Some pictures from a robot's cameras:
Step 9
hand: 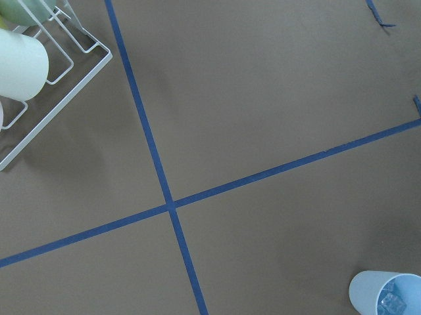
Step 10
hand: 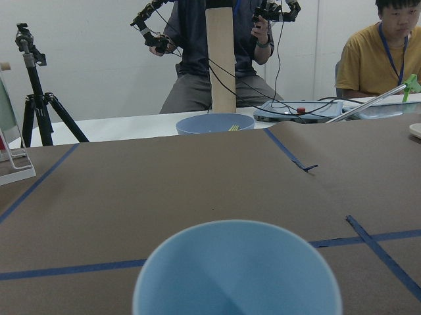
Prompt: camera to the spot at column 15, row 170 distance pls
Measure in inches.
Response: 19.7

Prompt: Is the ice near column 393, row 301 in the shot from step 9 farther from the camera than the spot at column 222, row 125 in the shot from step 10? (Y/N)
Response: N

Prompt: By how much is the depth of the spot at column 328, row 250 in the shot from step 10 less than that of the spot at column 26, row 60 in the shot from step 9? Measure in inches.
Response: 1.8

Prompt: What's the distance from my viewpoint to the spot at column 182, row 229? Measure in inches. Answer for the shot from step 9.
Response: 16.4

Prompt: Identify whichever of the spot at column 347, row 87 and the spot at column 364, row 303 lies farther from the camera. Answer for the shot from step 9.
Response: spot at column 347, row 87

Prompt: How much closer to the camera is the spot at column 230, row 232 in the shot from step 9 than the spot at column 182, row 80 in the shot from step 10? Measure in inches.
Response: 43.1

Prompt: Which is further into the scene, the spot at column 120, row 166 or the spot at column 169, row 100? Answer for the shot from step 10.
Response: spot at column 169, row 100

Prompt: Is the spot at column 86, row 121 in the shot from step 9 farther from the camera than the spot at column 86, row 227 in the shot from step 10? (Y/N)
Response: Y

